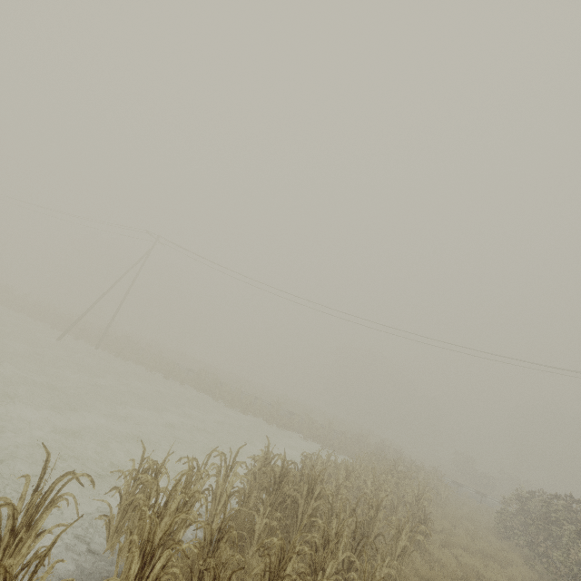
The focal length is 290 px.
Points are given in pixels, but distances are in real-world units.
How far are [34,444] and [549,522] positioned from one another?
804 inches

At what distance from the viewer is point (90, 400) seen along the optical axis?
14125 mm

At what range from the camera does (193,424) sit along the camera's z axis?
686 inches

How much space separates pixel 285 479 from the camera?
7121 mm

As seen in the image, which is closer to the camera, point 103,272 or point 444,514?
point 444,514

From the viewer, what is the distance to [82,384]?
16.2 meters

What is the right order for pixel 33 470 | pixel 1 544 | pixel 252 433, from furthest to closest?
pixel 252 433, pixel 33 470, pixel 1 544

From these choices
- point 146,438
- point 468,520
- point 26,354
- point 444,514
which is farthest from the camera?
point 26,354

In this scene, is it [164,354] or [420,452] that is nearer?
[164,354]

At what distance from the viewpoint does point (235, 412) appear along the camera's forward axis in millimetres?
26109

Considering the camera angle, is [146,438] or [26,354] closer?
[146,438]

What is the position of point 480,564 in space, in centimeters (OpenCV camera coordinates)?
(662, 952, 1011)

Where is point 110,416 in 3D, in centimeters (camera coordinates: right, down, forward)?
(-818, 570, 1318)

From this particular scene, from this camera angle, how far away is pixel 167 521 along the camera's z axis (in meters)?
4.40

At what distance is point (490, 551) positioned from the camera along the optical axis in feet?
37.7

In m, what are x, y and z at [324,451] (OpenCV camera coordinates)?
(2.90, 13.72, 24.73)

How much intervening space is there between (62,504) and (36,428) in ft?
14.6
